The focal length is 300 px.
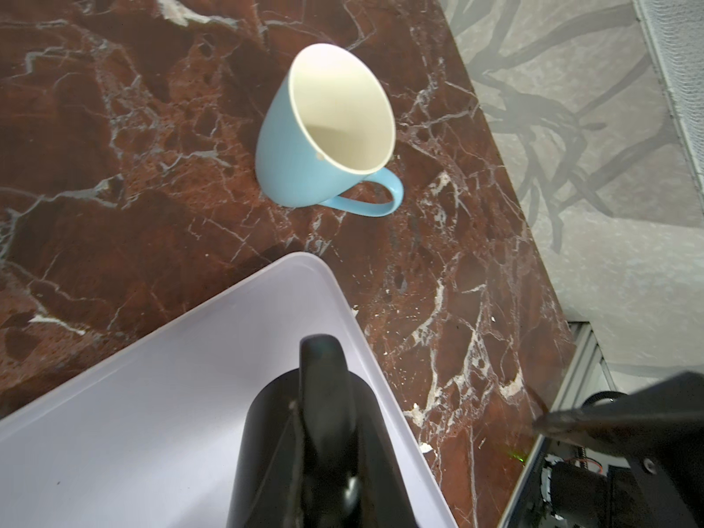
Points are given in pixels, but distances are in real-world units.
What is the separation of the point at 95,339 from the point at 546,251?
0.709 metres

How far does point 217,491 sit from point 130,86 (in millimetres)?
285

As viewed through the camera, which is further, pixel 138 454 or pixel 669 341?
pixel 669 341

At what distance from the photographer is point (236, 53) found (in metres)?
0.266

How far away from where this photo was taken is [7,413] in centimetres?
15.1

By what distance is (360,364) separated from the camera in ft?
0.945

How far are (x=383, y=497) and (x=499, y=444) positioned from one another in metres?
0.421

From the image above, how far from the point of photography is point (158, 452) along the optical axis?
0.186 meters

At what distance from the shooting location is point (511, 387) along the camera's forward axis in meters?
0.436

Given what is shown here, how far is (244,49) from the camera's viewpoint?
0.272m

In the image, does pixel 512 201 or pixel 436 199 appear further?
pixel 512 201

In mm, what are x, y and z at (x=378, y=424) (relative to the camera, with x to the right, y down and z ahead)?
(8, 46, 92)

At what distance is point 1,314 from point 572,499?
59.2 centimetres

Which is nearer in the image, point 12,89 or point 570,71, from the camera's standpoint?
point 12,89

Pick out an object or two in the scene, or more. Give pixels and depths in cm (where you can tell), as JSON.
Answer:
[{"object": "blue mug", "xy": [324, 137]}, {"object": "desk", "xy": [49, 183], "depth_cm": 17.6}]

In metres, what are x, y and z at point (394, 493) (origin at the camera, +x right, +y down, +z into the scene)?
(0.009, 0.045, 0.064)

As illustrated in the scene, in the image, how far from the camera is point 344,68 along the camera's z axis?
0.206 m

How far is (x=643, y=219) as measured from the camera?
505 millimetres
